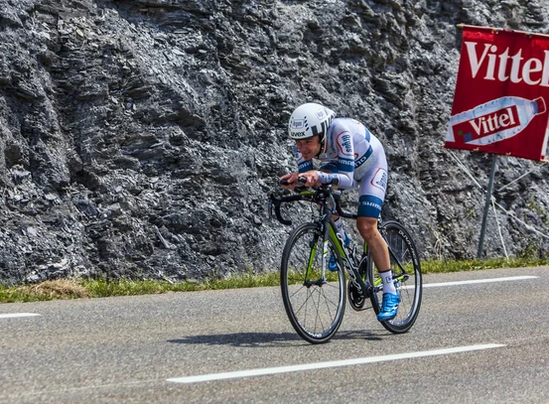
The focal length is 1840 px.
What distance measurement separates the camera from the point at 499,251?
32493 millimetres

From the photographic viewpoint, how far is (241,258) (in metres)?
25.0

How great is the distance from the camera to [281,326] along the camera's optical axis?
15.1m

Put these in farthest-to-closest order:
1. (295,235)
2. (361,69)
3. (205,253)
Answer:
(361,69), (205,253), (295,235)

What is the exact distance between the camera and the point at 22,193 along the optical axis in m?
21.8

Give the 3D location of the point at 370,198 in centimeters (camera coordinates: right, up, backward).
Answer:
(76, 3, -1445)

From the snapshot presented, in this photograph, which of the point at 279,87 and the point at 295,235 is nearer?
the point at 295,235

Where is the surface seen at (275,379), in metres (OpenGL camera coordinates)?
(0.01, -1.07, -11.05)

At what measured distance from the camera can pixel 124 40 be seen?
2522cm

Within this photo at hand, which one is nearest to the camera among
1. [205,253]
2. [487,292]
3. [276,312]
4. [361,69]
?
[276,312]

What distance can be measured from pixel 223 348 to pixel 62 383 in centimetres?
259

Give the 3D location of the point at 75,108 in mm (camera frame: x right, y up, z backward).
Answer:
(-2575, 1210, -23816)

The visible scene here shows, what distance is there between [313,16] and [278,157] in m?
3.81

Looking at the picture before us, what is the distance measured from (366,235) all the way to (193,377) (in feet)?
12.5

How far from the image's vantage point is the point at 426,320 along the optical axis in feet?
53.3

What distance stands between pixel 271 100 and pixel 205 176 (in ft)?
10.0

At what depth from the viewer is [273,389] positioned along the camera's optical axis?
34.6ft

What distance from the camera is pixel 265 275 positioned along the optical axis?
23.0m

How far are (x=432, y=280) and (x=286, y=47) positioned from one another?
8.00m

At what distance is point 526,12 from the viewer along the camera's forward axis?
1504 inches

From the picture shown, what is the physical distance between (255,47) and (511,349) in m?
15.4

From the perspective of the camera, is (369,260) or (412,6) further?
(412,6)

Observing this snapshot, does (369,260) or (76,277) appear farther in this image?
(76,277)
